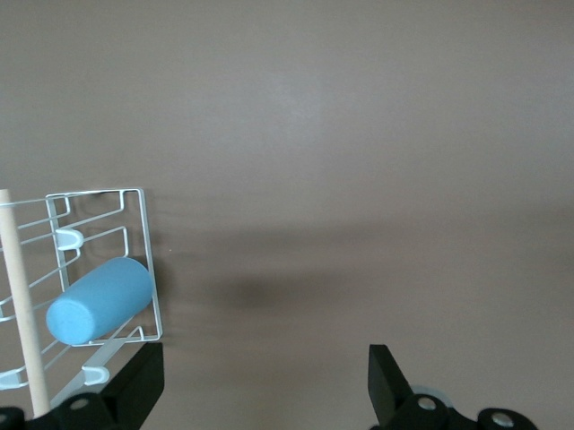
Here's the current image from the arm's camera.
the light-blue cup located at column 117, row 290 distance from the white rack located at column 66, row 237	0.08 metres
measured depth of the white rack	0.35 metres
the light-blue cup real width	0.07 metres
